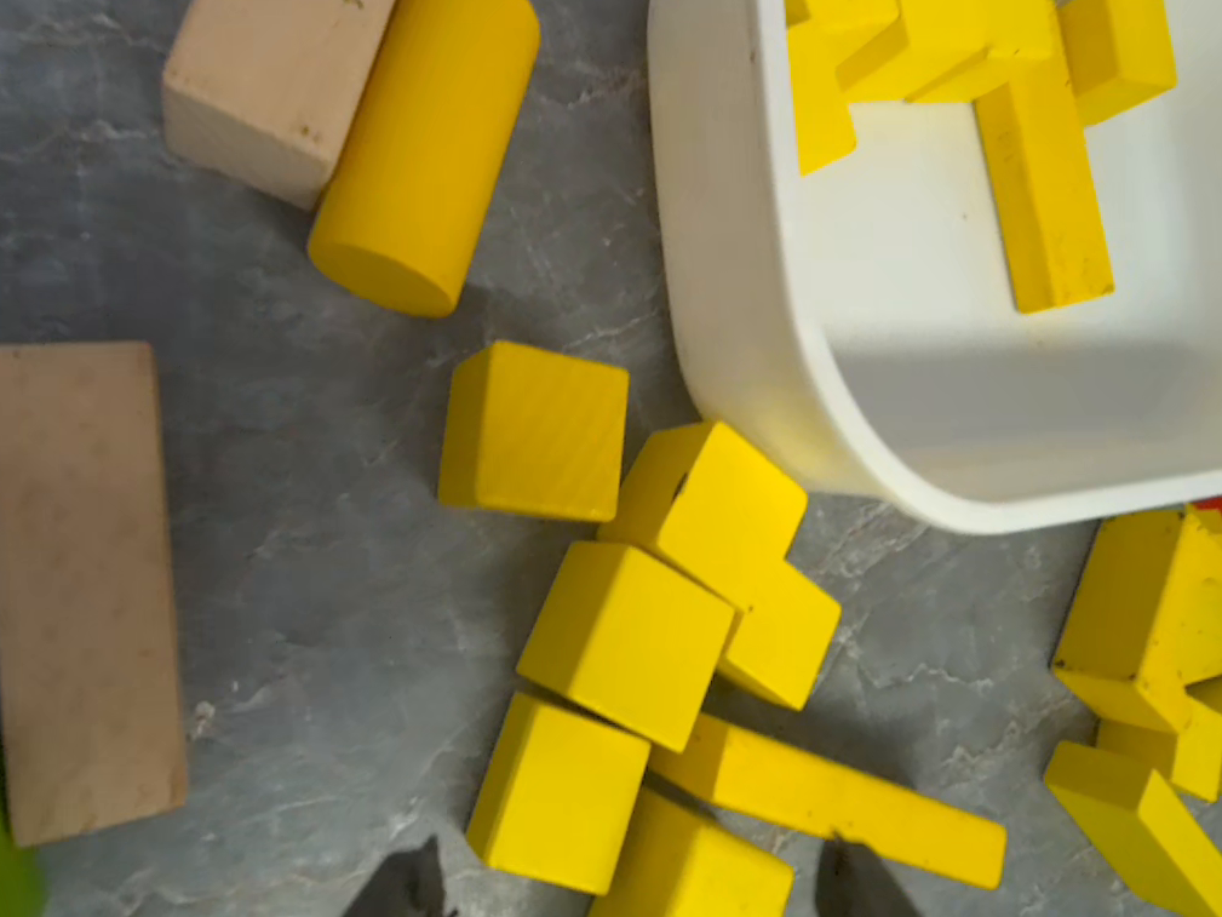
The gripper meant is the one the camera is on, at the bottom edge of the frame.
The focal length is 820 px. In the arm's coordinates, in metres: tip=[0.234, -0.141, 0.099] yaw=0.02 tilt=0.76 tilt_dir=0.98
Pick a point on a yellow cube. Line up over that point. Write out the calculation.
Yellow cube: at (566, 764)
Where the gripper would land: (413, 743)
Gap right in the image ~ 0.027 m
Gap up in the image ~ -0.004 m
Image right, in the arm's axes = (cos(yaw), sin(yaw)) = (cos(0.02), sin(0.02)) = (1.000, 0.020)
Image up, in the arm's axes = (-sin(yaw), cos(yaw)) = (-0.020, 1.000)
Move = gap right * image right + gap up * image up = 0.027 * (1.000, 0.020) + (-0.004) * (-0.020, 1.000) = (0.027, -0.003) m
Goal = tip + move = (0.234, -0.141) + (0.027, -0.003) = (0.261, -0.144) m
Distance to move = sqrt(0.027**2 + (-0.003)**2) = 0.027 m
Lined up already (within 0.02 m)? 0.027 >= 0.02, so no
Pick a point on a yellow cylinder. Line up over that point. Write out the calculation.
Yellow cylinder: at (403, 205)
Where the gripper would land: (413, 743)
Gap right in the image ~ -0.013 m
Gap up in the image ~ 0.096 m
Image right, in the arm's axes = (cos(yaw), sin(yaw)) = (cos(0.02), sin(0.02)) = (1.000, 0.020)
Image up, in the arm's axes = (-sin(yaw), cos(yaw)) = (-0.020, 1.000)
Move = gap right * image right + gap up * image up = -0.013 * (1.000, 0.020) + 0.096 * (-0.020, 1.000) = (-0.015, 0.096) m
Goal = tip + move = (0.234, -0.141) + (-0.015, 0.096) = (0.219, -0.045) m
Distance to move = sqrt((-0.015)**2 + 0.096**2) = 0.097 m
Lined up already (within 0.02 m)? 0.097 >= 0.02, so no
